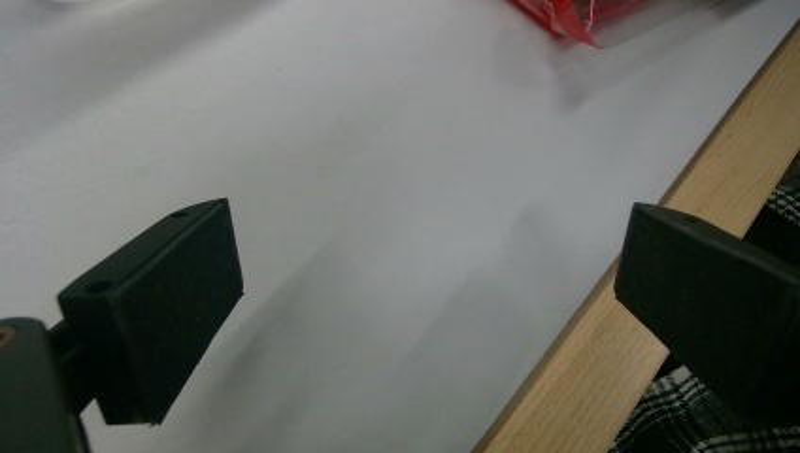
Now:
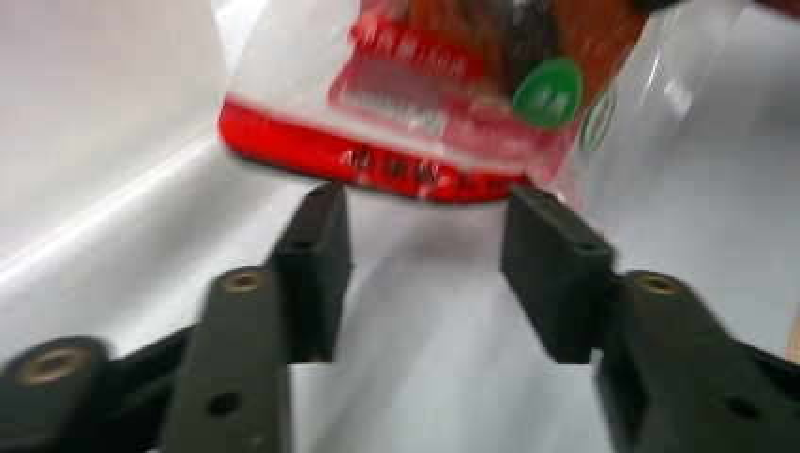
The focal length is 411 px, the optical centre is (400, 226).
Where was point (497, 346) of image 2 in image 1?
[513, 63]
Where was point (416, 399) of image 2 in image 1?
[448, 85]
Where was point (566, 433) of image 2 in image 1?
[561, 116]
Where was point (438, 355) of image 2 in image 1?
[467, 64]
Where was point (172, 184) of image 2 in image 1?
out of view
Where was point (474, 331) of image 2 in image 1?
[496, 53]
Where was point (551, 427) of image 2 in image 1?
[550, 111]
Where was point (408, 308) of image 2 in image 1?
[446, 36]
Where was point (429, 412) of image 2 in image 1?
[457, 93]
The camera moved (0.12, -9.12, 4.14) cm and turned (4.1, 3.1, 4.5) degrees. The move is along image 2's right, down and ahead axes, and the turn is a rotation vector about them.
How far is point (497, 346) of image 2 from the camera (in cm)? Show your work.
In image 1: (513, 63)
Lens distortion: small
Corrected for the turn = (513, 63) rotated by (-4.1, -3.1, -4.5) degrees = (475, 91)
Shift in y = 91 - 346 = -255 px
Pixels from centre = 91 - 226 = -135 px
Depth = (focal length * move down - pixels from centre * move ahead) / shift = (411 * (-9.12) - (-135) * 4.14) / (-255) = (-3748.32 - (-558.9)) / (-255) = -3189.42 / (-255) = 12.5 cm
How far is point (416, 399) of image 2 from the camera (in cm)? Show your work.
In image 1: (448, 85)
Lens distortion: small
Corrected for the turn = (448, 85) rotated by (-4.1, -3.1, -4.5) degrees = (415, 115)
Shift in y = 115 - 399 = -284 px
Pixels from centre = 115 - 226 = -111 px
Depth = (focal length * move down - pixels from centre * move ahead) / shift = (411 * (-9.12) - (-111) * 4.14) / (-284) = (-3748.32 - (-459.54)) / (-284) = -3288.78 / (-284) = 11.6 cm
